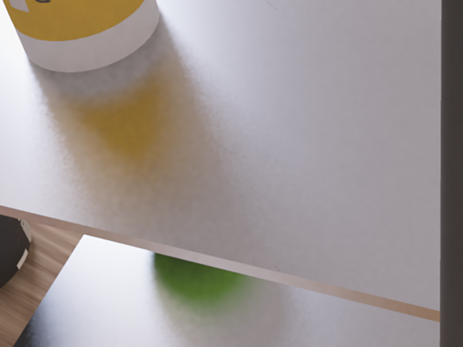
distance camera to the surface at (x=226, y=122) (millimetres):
303
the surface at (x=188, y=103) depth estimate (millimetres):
313
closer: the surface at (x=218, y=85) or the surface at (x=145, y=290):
surface at (x=218, y=85)
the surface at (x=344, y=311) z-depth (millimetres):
425
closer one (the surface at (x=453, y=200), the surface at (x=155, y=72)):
surface at (x=453, y=200)
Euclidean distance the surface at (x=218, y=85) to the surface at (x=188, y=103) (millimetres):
13
